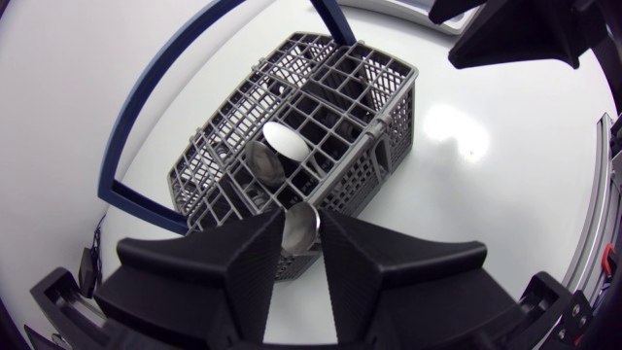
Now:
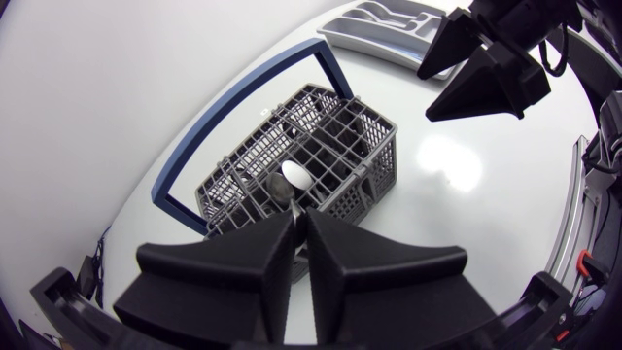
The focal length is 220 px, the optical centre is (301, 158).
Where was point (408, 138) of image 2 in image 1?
[422, 96]
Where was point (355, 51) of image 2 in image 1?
[351, 6]
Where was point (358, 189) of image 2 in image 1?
[370, 155]
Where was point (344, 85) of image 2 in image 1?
[344, 25]
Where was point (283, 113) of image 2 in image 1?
[266, 68]
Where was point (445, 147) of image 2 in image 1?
[466, 106]
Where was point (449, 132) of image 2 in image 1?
[468, 90]
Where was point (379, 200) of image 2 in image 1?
[394, 171]
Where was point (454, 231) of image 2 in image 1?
[483, 209]
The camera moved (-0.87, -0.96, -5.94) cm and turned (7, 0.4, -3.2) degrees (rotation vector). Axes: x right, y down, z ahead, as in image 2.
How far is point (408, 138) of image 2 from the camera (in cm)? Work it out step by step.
In image 1: (422, 96)
Lens distortion: too large to triangulate
Estimated depth ~ 31.8 cm
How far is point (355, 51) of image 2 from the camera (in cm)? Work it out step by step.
In image 1: (351, 6)
Lens distortion: too large to triangulate
Estimated depth ~ 49.1 cm
